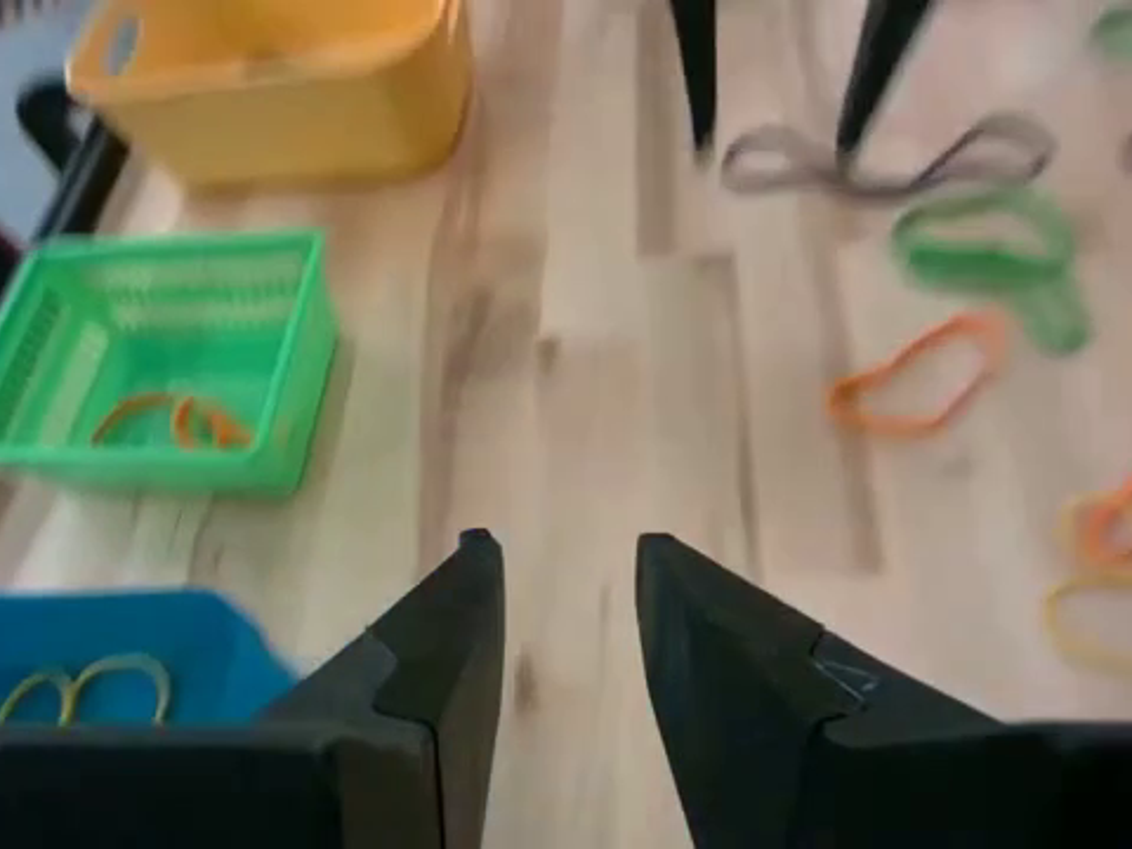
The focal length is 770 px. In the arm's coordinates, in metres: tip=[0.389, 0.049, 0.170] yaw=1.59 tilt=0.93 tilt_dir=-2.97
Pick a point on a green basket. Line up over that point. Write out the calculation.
Green basket: pixel (178, 314)
Spot straight below the gripper: (636, 765)
Gap right in the image ~ -0.206 m
Gap up in the image ~ 0.210 m
Image right, in the arm's axes = (cos(yaw), sin(yaw)) = (cos(1.59), sin(1.59)) = (-0.019, 1.000)
Image up, in the arm's axes = (-sin(yaw), cos(yaw)) = (-1.000, -0.019)
Move = gap right * image right + gap up * image up = -0.206 * (-0.019, 1.000) + 0.210 * (-1.000, -0.019) = (-0.206, -0.210) m
Target = tip + move = (0.389, 0.049) + (-0.206, -0.210) = (0.183, -0.161) m
Length of the move = sqrt((-0.206)**2 + (-0.210)**2) = 0.294 m
Lined up before the move (within 0.02 m)? 0.294 >= 0.02, so no
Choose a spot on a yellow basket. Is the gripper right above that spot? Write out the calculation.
Yellow basket: pixel (255, 90)
Spot straight below the gripper: (636, 765)
Gap right in the image ~ -0.147 m
Gap up in the image ~ 0.288 m
Image right, in the arm's axes = (cos(yaw), sin(yaw)) = (cos(1.59), sin(1.59)) = (-0.019, 1.000)
Image up, in the arm's axes = (-sin(yaw), cos(yaw)) = (-1.000, -0.019)
Move = gap right * image right + gap up * image up = -0.147 * (-0.019, 1.000) + 0.288 * (-1.000, -0.019) = (-0.285, -0.152) m
Target = tip + move = (0.389, 0.049) + (-0.285, -0.152) = (0.104, -0.103) m
Length of the move = sqrt((-0.285)**2 + (-0.152)**2) = 0.323 m
Lined up (within 0.02 m)? 0.323 >= 0.02, so no
